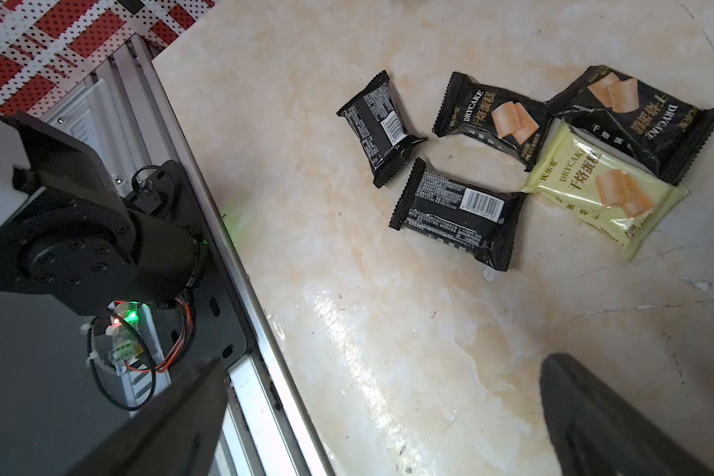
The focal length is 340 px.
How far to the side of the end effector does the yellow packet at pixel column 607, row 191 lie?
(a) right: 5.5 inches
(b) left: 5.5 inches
a
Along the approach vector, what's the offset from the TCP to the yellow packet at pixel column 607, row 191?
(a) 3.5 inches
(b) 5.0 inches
b
